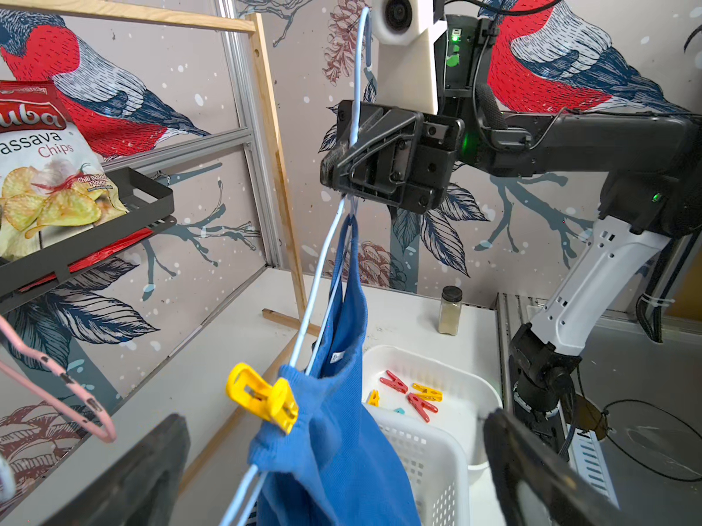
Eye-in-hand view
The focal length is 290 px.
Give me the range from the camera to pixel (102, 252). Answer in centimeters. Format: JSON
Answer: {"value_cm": 42.0}
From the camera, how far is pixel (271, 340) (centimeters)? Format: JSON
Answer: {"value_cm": 72.2}
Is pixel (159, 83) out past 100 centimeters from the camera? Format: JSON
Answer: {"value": false}
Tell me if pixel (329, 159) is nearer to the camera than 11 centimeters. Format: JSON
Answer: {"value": false}
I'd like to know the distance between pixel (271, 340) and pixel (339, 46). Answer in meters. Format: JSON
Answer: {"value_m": 0.678}
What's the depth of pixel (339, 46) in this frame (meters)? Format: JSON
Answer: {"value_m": 0.683}
